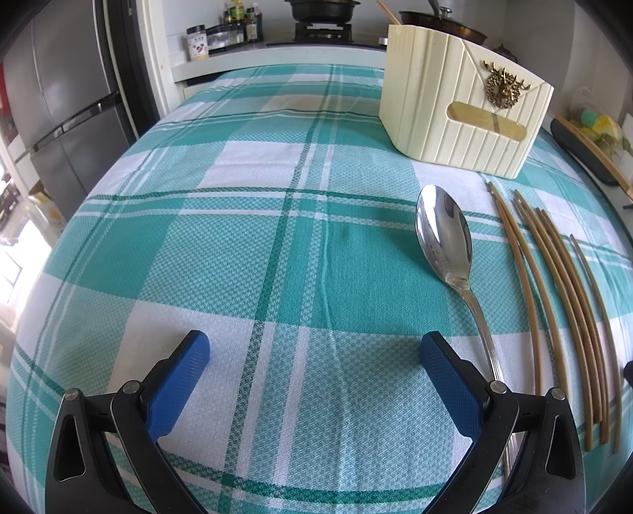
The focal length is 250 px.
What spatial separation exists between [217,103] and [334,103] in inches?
7.34

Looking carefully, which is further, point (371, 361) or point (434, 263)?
point (434, 263)

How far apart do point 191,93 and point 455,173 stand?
2.297ft

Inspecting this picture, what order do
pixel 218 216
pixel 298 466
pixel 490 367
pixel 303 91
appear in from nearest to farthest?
1. pixel 298 466
2. pixel 490 367
3. pixel 218 216
4. pixel 303 91

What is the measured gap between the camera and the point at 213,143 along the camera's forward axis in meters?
0.225

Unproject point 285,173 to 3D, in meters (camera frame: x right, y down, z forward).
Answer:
(-0.024, -0.066, 0.188)

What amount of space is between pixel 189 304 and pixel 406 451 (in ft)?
0.421

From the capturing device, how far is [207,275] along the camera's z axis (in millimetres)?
130

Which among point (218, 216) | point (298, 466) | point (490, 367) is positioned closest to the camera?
point (298, 466)

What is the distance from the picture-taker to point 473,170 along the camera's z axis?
20.6 cm

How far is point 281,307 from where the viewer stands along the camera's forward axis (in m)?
0.120

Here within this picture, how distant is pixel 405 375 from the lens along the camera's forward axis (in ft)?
0.326

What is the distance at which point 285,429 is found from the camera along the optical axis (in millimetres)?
85

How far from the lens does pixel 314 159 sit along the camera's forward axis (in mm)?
200

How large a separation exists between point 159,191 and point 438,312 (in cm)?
22.6

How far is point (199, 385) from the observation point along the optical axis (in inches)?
3.71

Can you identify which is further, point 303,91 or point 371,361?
point 303,91

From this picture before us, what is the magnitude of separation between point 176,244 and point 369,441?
6.08 inches

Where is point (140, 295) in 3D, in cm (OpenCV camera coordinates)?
(-10.5, 2.2, 12.1)

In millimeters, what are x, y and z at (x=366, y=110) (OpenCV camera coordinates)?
(66, -191, 281)

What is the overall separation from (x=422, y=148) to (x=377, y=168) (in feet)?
0.168

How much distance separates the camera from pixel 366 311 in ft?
0.391

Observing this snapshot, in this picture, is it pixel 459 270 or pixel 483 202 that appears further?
pixel 483 202
